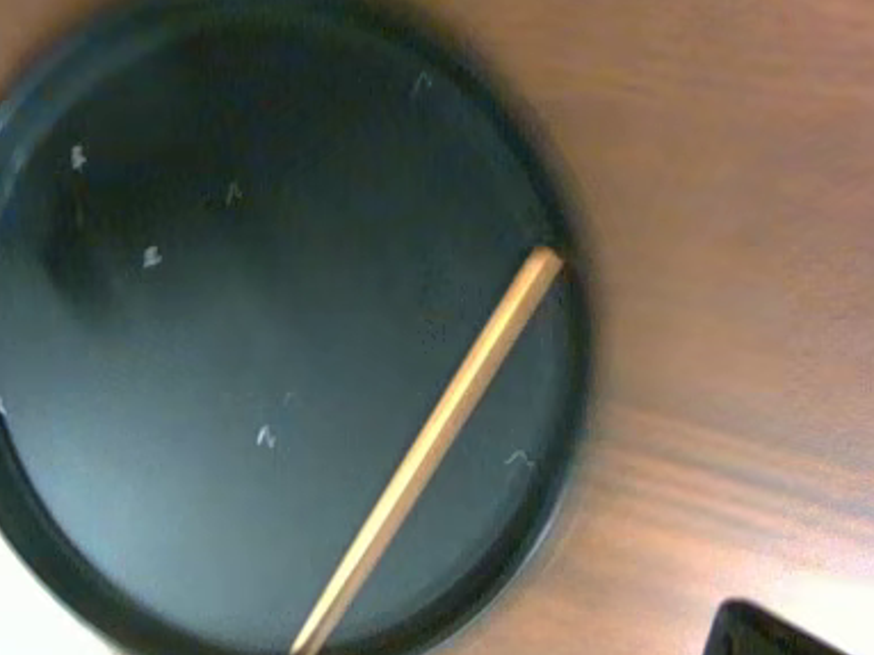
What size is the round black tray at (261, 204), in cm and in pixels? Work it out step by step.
Actual span ≈ 35.9 cm
Opposite edges: (50, 55), (477, 608)
Span in pixels = √((477 − 50)² + (608 − 55)²) = 699 px
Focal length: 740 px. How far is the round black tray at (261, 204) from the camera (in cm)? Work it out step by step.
Depth = focal length × actual span / span in pixels = 740 × 35.9 / 699 = 38.0 cm
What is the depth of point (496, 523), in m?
0.357
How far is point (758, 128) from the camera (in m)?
0.306
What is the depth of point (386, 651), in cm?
37.5
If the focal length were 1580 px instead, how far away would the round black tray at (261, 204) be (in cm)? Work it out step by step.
Depth = focal length × actual span / span in pixels = 1580 × 35.9 / 699 = 81.1 cm
